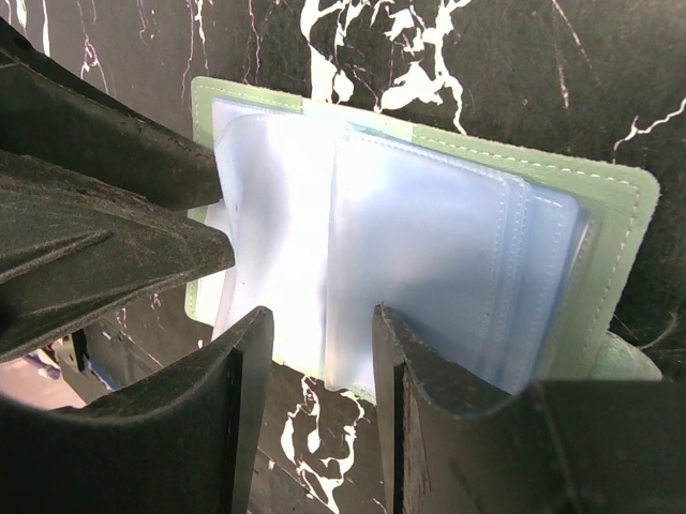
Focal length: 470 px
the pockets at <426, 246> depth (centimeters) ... 13
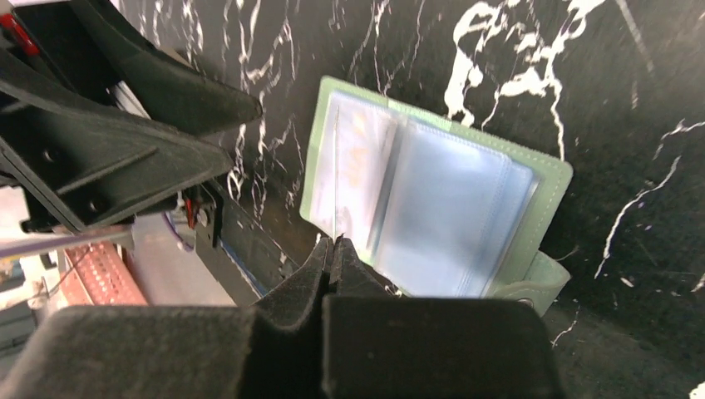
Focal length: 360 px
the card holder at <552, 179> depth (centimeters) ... 15
